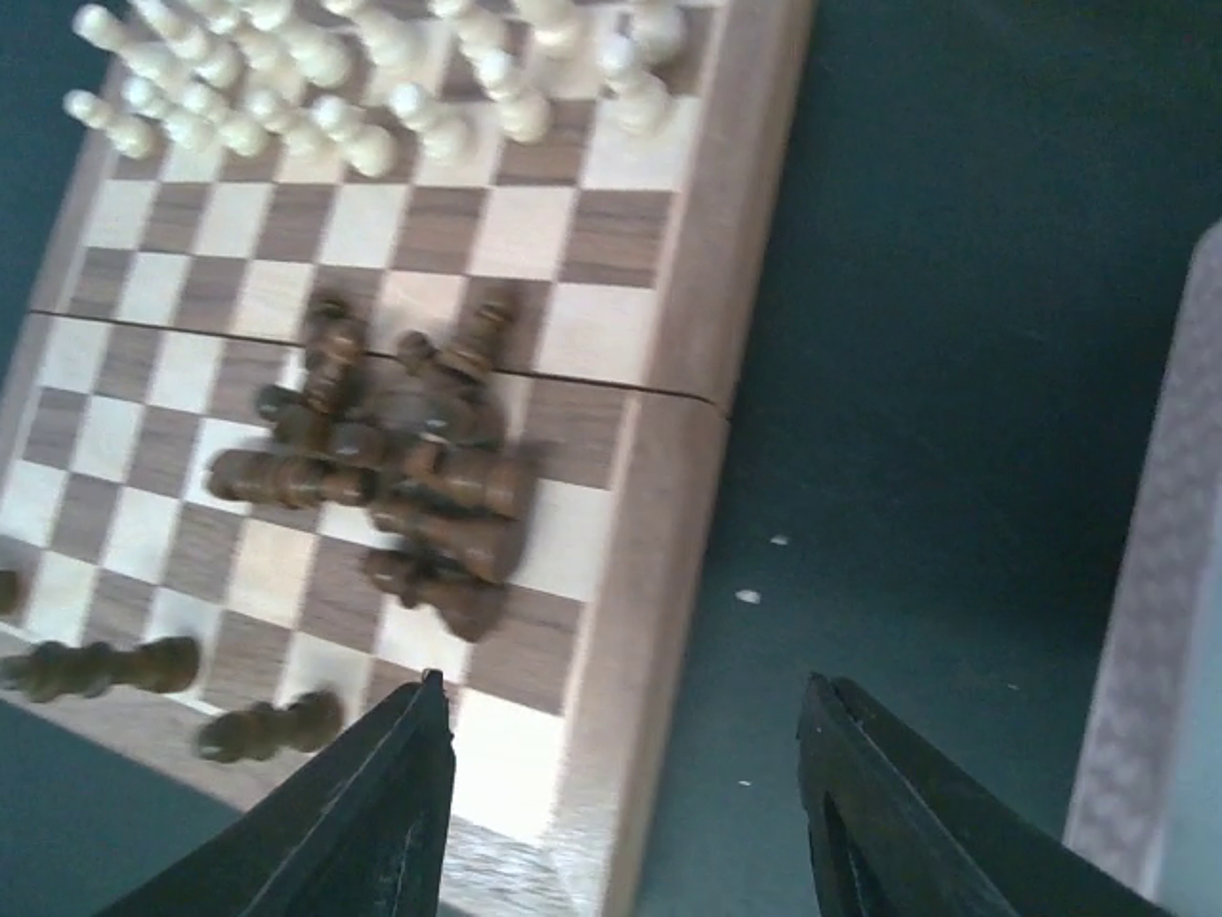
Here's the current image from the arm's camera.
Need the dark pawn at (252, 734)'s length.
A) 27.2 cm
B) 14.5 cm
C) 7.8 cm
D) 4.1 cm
D
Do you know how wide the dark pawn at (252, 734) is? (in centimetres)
1.3 cm
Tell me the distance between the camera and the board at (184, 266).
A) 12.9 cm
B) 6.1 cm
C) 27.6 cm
C
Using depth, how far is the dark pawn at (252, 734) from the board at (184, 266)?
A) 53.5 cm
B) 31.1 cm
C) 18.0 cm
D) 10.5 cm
C
